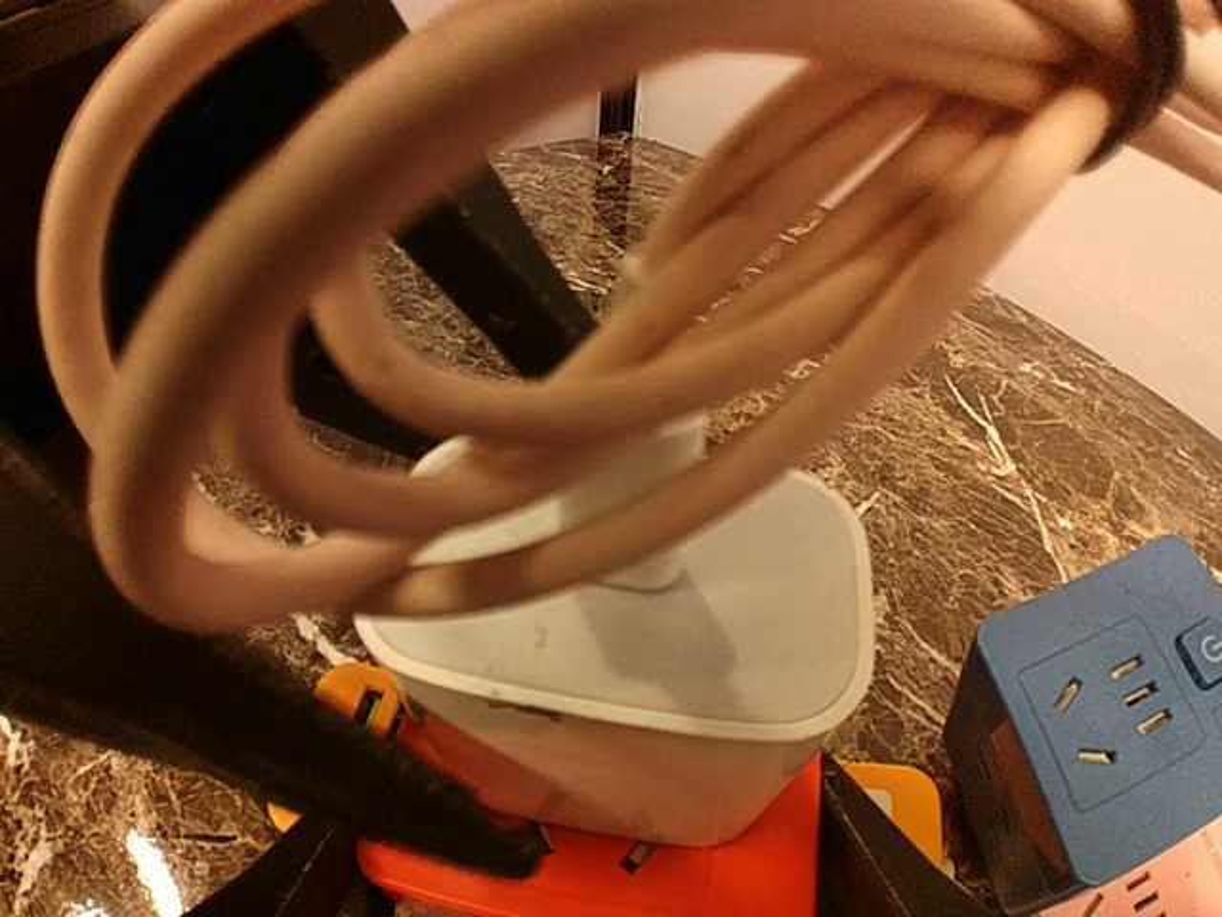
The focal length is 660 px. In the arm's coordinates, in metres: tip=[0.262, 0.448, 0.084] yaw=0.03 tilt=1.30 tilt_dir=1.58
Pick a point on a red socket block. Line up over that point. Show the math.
Red socket block: pixel (631, 870)
Going straight down, the gripper lands at: (595, 792)
Gap right in the image: about 0.002 m
Gap up in the image: about -0.017 m
Image right, in the arm's axes = (cos(yaw), sin(yaw)) = (cos(0.03), sin(0.03)) = (1.000, 0.030)
Image up, in the arm's axes = (-sin(yaw), cos(yaw)) = (-0.030, 1.000)
Move = gap right * image right + gap up * image up = 0.002 * (1.000, 0.030) + (-0.017) * (-0.030, 1.000) = (0.003, -0.017) m
New position = tip + move = (0.262, 0.448) + (0.003, -0.017) = (0.265, 0.431) m
Length of the move = sqrt(0.003^2 + (-0.017)^2) = 0.017 m
Already lined up (within 0.02 m)? 0.017 < 0.02, so yes
